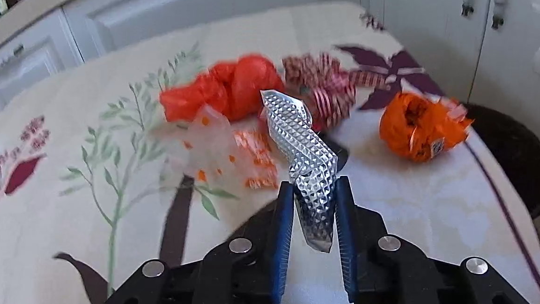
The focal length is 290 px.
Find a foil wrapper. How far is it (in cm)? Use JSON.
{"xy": [313, 164], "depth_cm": 12.4}
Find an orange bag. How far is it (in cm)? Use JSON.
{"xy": [417, 128], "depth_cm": 16.6}
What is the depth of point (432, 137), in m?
0.162
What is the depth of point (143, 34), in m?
0.575
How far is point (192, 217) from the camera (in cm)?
16.2
